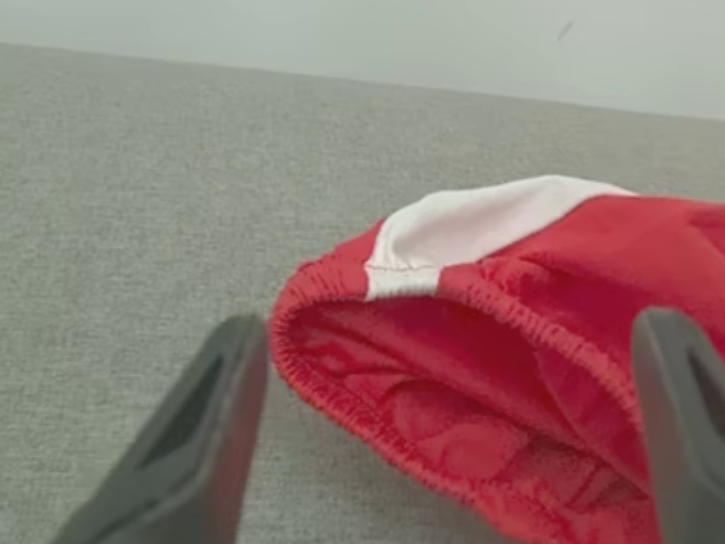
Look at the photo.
what depth is point <102, 170> at
In centimeters, please.
Answer:
35.0 centimetres
what depth is point <44, 80> at
In centimeters, please.
Answer:
42.5 centimetres
what depth is point <503, 405> at
In centimeters, please.
Answer:
23.3 centimetres
what depth is point <439, 4> at
In centimeters, please.
Answer:
64.9 centimetres
